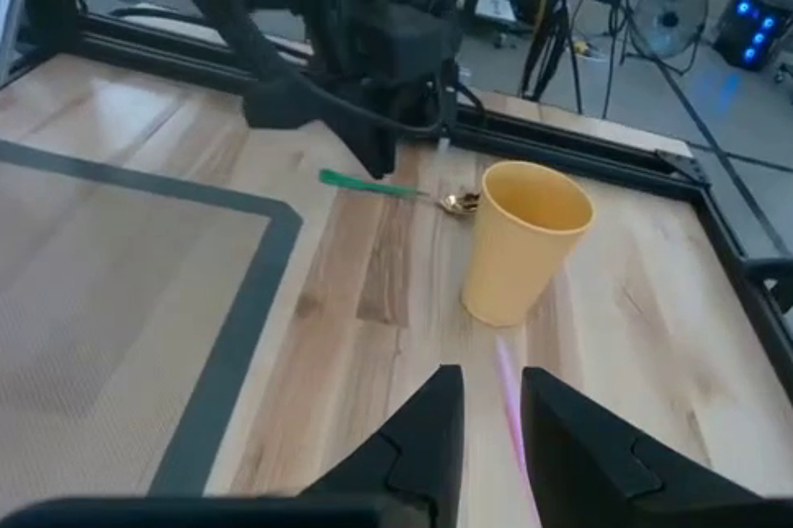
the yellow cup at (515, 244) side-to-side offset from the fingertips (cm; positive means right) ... +4
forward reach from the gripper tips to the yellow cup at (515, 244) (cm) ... 24
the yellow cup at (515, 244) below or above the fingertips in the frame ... above
